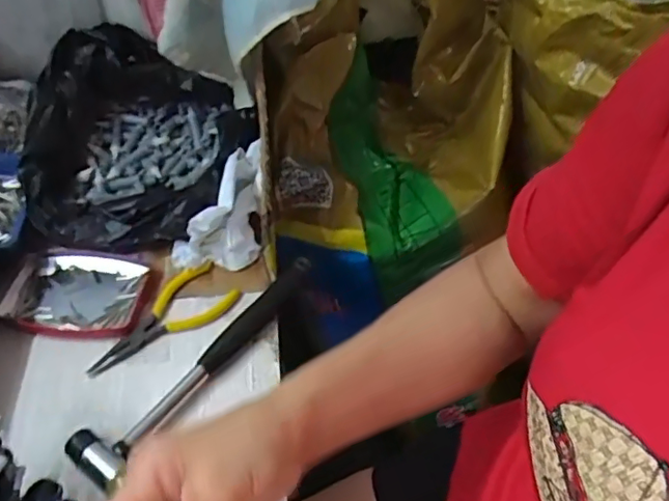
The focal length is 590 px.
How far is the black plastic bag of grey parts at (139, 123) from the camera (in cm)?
55.6
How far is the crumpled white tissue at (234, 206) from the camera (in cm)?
50.7
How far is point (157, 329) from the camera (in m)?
0.46
